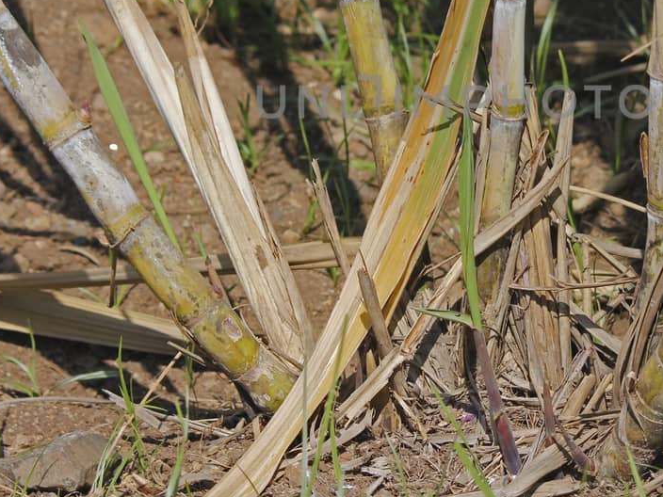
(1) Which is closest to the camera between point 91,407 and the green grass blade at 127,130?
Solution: The green grass blade at 127,130
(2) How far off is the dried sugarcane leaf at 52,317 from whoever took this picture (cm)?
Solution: Roughly 122.4 centimeters
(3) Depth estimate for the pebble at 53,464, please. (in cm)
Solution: Roughly 110.5 centimeters
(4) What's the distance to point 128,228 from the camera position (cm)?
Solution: Roughly 107.1 centimeters
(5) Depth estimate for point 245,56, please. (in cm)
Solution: Roughly 154.5 centimeters
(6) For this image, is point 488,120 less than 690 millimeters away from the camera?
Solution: No
